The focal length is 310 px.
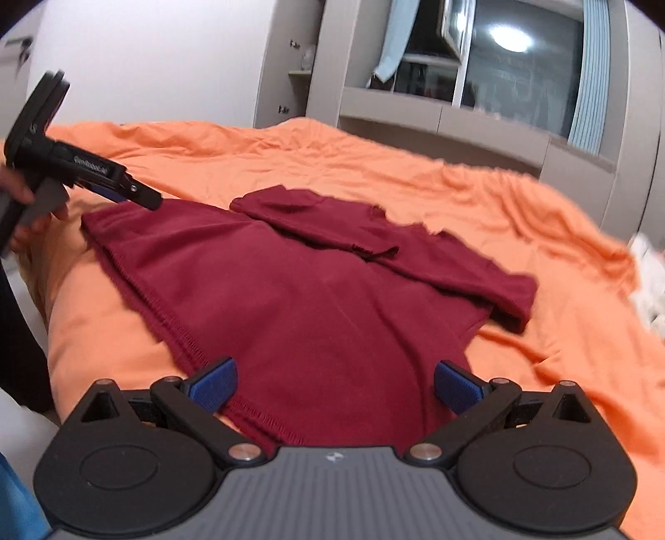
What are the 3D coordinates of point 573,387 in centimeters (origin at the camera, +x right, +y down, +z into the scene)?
(7.4, 3.1, 7.2)

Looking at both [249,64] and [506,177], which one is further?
[249,64]

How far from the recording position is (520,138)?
1.360 meters

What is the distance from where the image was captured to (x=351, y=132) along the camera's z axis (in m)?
1.980

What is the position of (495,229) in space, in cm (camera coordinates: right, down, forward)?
(41.0, -15.3, 71.1)

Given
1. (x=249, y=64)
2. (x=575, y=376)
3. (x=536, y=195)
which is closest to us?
(x=575, y=376)

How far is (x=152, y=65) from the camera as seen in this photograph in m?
1.110

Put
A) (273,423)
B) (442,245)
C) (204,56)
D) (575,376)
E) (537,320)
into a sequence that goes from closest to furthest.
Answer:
1. (273,423)
2. (575,376)
3. (537,320)
4. (442,245)
5. (204,56)

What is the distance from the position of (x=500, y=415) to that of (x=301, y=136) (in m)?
1.413

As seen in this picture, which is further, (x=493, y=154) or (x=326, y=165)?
(x=493, y=154)

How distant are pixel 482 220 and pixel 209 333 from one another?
746mm

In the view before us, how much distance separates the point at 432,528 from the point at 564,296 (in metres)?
0.464

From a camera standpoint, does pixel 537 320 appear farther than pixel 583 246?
No

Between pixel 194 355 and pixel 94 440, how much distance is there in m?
0.096

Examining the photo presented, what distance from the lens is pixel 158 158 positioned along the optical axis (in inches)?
27.06

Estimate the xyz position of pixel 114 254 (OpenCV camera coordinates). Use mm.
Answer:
(-172, -27, 191)

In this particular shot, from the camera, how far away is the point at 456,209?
766 millimetres

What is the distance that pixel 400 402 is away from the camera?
15.1 cm

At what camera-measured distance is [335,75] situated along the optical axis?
68.11 inches

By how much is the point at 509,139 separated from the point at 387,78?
0.944 m

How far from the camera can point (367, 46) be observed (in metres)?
1.710

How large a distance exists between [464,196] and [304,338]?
2.712ft

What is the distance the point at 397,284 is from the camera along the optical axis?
32.4 cm
